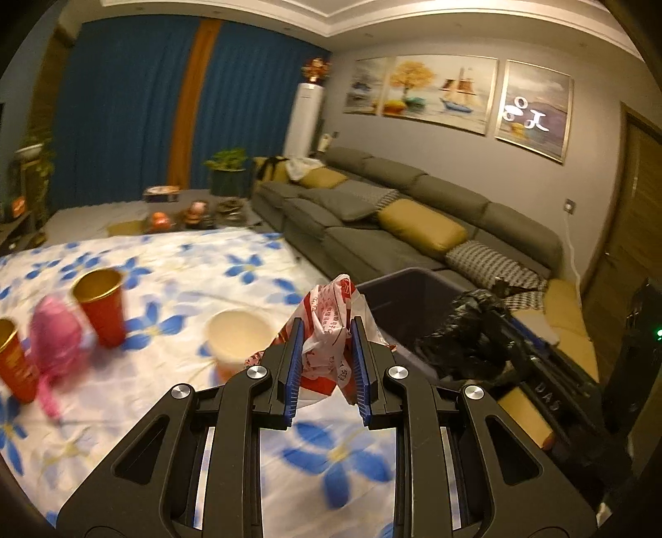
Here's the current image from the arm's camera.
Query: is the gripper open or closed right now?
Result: It's partly closed, with its jaws pinching something between them.
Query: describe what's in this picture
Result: A gripper holds a crumpled red-and-white wrapper over a table with a blue-flowered cloth, with cups, a pink crumpled item and a dark bin nearby, and a living room with a sofa, framed pictures and blue curtains behind.
Query: Give me the difference in range between the surface at <310, 125> and the crumpled red-and-white printed plastic bag @ <331, 331>, the first being farther. Reply in plain English.
Result: Compared with the crumpled red-and-white printed plastic bag @ <331, 331>, the surface at <310, 125> is farther from the lens by 9.1 feet.
Query: Report the depth value at the bin @ <406, 298>. Reply in plain English.
Result: The bin @ <406, 298> appears at a camera distance of 1.6 feet.
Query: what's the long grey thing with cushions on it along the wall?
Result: a sofa
Query: distance from camera to the surface at <352, 307>? Reply in plain English.
Result: The estimated depth of the surface at <352, 307> from the camera is 0.4 feet.
